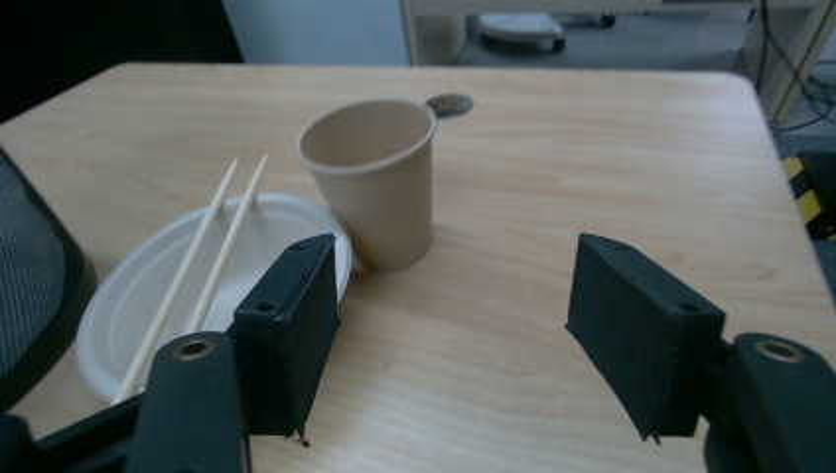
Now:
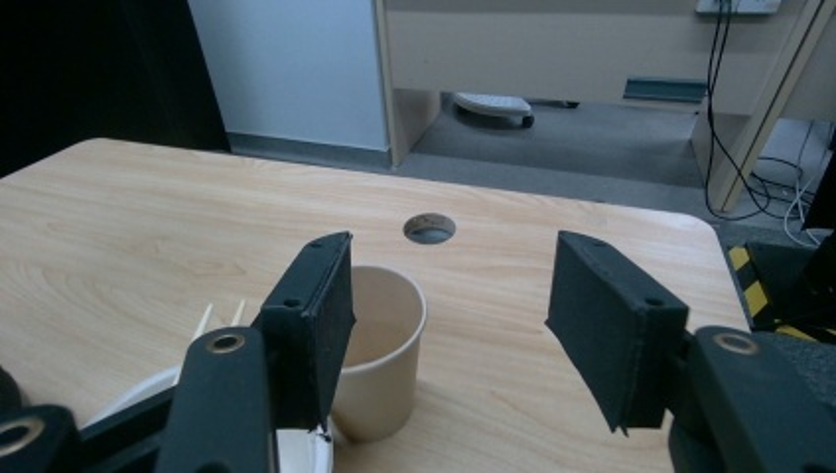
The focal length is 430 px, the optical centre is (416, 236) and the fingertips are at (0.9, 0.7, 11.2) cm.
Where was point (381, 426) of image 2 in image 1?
[401, 254]
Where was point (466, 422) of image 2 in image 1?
[482, 252]
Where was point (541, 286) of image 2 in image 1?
[559, 143]
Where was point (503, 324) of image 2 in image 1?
[522, 175]
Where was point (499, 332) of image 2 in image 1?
[517, 181]
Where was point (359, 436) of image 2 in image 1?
[380, 265]
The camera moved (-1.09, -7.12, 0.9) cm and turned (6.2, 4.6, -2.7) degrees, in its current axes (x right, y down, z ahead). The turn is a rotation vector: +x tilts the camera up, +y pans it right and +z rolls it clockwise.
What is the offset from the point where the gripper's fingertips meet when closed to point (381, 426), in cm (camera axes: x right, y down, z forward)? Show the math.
Same point in image 1: (401, 254)
Lens distortion: small
With the camera's turn undone = (401, 254) rotated by (-6.2, -4.6, 2.7) degrees = (364, 300)
Disparity in y = 300 - 426 = -126 px
Pixels from centre = 300 - 236 = 64 px
Depth = (focal length · move down - pixels from centre · move ahead) / disparity = (430 · (-7.12) - 64 · 0.9) / (-126) = (-3061.6 - 57.6) / (-126) = -3119.2 / (-126) = 24.8 cm
Right of the camera = (x - centre x) · depth / focal length = (381 - 416) · 24.8 / 430 = -2.0 cm
Down from the camera = (y - centre y) · depth / focal length = (426 - 236) · 24.8 / 430 = 11.0 cm
From the fingertips = (right, down, depth) - fingertips = (-2.0, 11.0, 24.8) - (0.9, 0.7, 11.2) = (-2.9, 10.3, 13.6) cm
Would the fingertips close on that exact spot? no
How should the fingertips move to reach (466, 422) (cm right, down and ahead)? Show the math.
Same point in image 1: (482, 252)
Lens distortion: small
With the camera's turn undone = (482, 252) rotated by (-6.2, -4.6, 2.7) degrees = (446, 301)
Disparity in y = 301 - 422 = -121 px
Pixels from centre = 301 - 236 = 65 px
Depth = (focal length · move down - pixels from centre · move ahead) / disparity = (430 · (-7.12) - 65 · 0.9) / (-121) = (-3061.6 - 58.5) / (-121) = -3120.1 / (-121) = 25.8 cm
Right of the camera = (x - centre x) · depth / focal length = (466 - 416) · 25.8 / 430 = 3.0 cm
Down from the camera = (y - centre y) · depth / focal length = (422 - 236) · 25.8 / 430 = 11.2 cm
From the fingertips = (right, down, depth) - fingertips = (3.0, 11.2, 25.8) - (0.9, 0.7, 11.2) = (2.1, 10.5, 14.6) cm
Would the fingertips close on that exact spot? no
